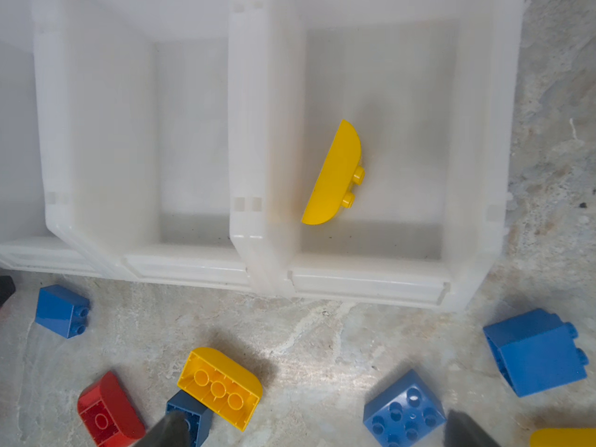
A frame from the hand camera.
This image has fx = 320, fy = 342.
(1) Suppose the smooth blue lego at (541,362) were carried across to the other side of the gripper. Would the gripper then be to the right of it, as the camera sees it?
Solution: yes
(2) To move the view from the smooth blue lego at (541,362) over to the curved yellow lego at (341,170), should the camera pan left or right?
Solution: left
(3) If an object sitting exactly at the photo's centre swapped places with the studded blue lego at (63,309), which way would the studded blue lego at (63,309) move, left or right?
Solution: right
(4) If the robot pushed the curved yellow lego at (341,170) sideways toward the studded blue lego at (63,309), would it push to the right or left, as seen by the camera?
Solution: left
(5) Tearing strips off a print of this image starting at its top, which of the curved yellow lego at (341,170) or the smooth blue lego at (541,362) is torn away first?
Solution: the curved yellow lego
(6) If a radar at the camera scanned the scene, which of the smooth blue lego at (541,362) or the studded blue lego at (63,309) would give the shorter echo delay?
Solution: the smooth blue lego
